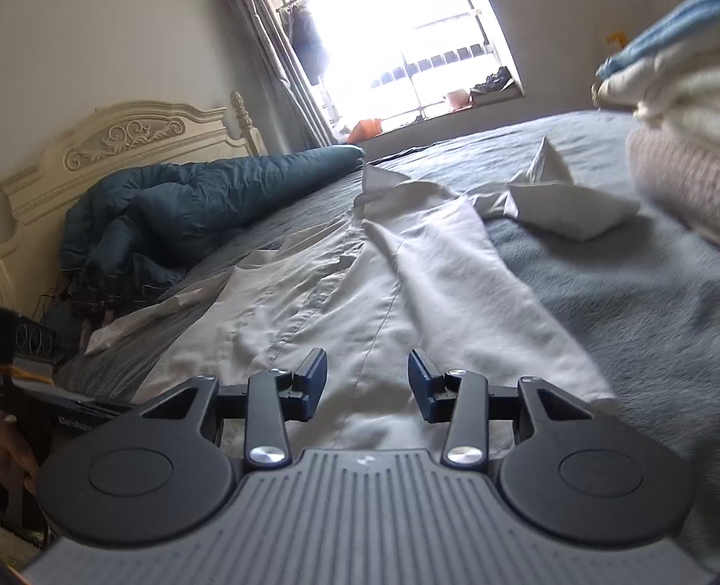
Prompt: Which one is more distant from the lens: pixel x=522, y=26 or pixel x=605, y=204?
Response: Pixel x=522, y=26.

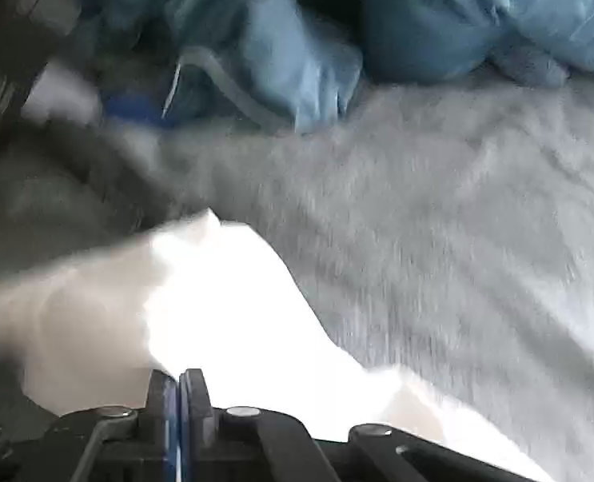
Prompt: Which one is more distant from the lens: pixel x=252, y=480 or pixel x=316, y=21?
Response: Pixel x=316, y=21.

